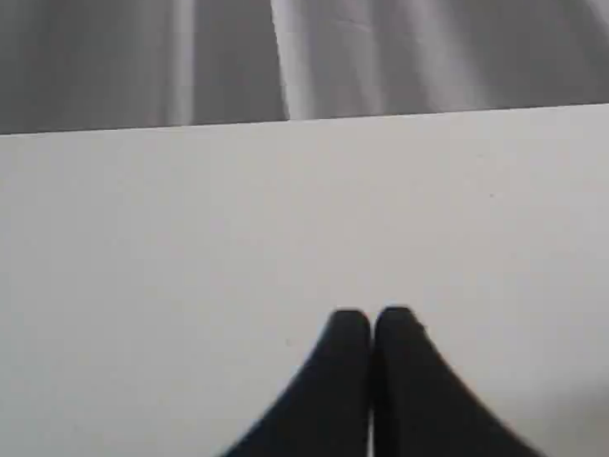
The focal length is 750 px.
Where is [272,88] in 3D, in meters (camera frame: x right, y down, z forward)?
(-0.044, -0.191, 1.021)

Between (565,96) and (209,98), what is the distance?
0.51 m

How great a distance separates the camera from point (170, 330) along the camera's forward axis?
0.44m

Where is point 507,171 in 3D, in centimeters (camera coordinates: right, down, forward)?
(15.5, -4.4, 56.3)

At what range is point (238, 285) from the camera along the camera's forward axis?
1.534 ft

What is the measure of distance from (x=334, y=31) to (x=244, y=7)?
127 millimetres

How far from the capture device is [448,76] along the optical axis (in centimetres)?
105.4

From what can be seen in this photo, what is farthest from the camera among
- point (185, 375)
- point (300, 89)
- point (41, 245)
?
point (300, 89)

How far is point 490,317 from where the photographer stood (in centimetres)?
41.6

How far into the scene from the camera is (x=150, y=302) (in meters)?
0.46

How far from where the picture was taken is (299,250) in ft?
1.62

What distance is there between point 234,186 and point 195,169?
0.154 ft

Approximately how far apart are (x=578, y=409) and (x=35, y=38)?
952 mm

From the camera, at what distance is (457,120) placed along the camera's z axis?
0.65 metres

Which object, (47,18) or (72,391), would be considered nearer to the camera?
(72,391)

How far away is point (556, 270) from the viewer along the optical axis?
17.59 inches

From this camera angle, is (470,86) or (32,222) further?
(470,86)

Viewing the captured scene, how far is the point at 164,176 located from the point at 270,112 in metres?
0.45

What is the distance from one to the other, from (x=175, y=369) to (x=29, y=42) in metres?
0.82

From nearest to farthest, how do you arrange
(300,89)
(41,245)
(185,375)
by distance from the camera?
(185,375), (41,245), (300,89)

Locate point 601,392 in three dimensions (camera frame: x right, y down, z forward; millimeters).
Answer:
(143, 79, 359)

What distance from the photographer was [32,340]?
44.2 centimetres

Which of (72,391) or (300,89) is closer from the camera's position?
(72,391)
